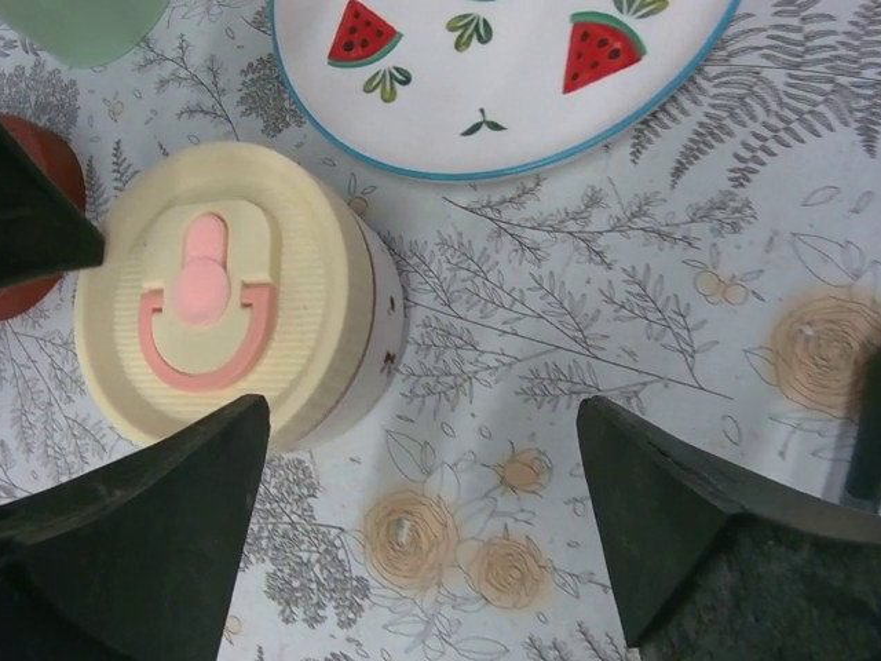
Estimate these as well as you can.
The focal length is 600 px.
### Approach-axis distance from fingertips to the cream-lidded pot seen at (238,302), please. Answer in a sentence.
In the gripper's forward direction, the gap from the tips to the cream-lidded pot seen at (238,302) measures 5.9 cm.

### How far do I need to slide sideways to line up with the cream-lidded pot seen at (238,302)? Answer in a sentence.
The lateral offset of the cream-lidded pot seen at (238,302) from the gripper fingertips is 6.3 cm left.

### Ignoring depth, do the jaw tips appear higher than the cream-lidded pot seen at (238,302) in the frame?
No.

